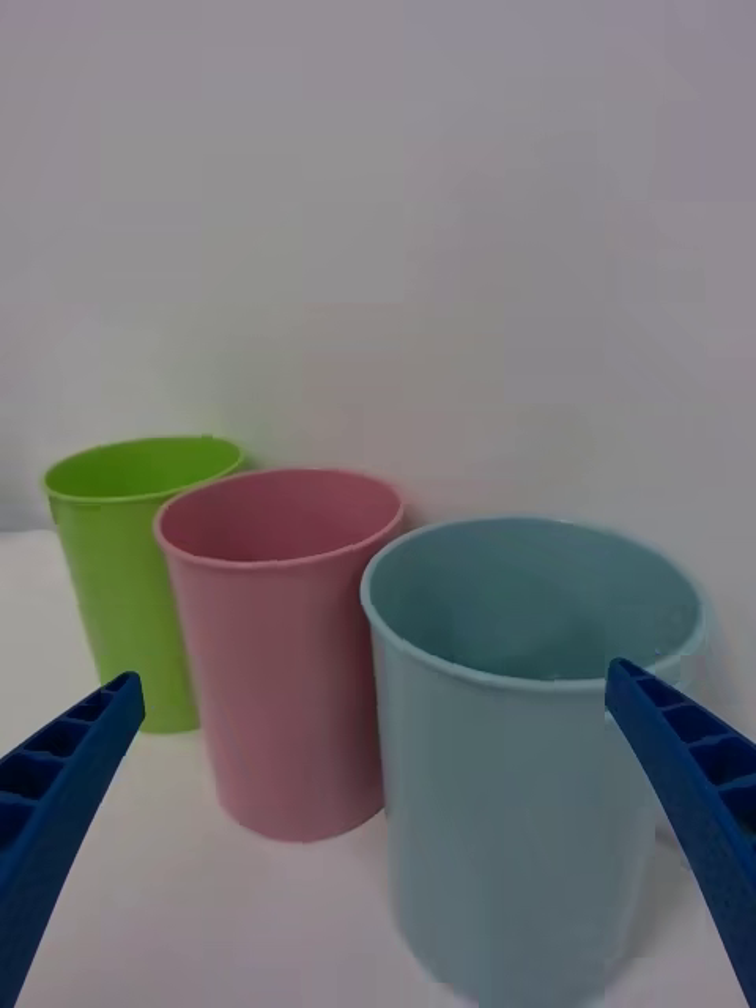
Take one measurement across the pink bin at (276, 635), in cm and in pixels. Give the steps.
Actual span ≈ 26.0 cm
Edge pixels: (256, 831), (282, 469)
Apparent span = √((282 - 256)² + (831 - 469)²) = 363 px
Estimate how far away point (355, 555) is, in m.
0.352
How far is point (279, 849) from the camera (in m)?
0.422
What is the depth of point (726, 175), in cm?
27.8
